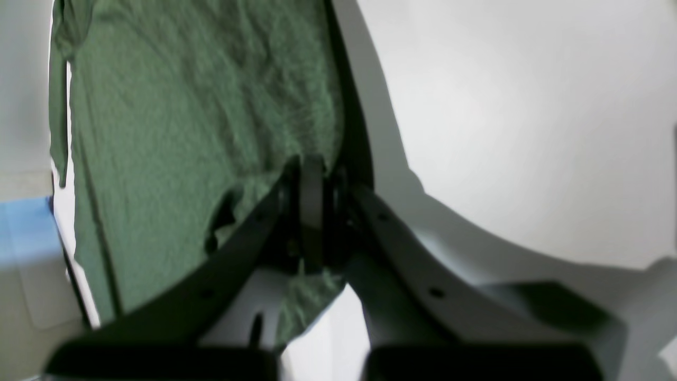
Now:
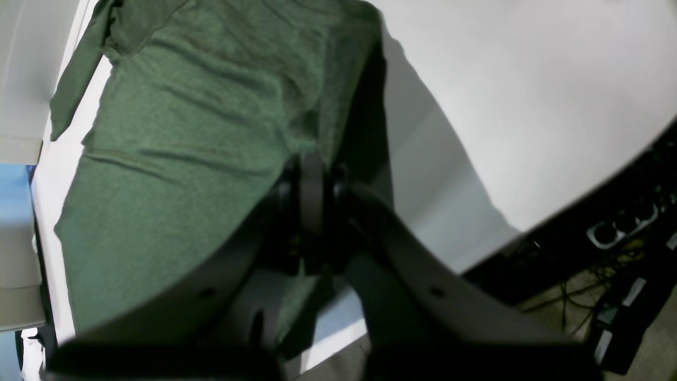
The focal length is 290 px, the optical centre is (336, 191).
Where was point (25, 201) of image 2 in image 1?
[51, 233]
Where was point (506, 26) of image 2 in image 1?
out of view
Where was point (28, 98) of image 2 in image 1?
[21, 127]
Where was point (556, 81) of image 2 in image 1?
out of view
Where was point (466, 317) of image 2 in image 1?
on the gripper
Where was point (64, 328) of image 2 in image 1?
hidden
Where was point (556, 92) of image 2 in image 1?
out of view
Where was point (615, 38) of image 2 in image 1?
out of view
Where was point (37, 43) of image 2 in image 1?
[11, 64]
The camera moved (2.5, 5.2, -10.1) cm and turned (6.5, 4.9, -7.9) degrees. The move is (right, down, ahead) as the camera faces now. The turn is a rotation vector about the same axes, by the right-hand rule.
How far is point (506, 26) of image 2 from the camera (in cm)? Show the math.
Same point in image 1: out of view, so can't triangulate
Estimated depth: about 13.8 cm
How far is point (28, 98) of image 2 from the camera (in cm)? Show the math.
Same point in image 1: (21, 127)
Lens distortion: too large to triangulate
Estimated depth: about 62.1 cm
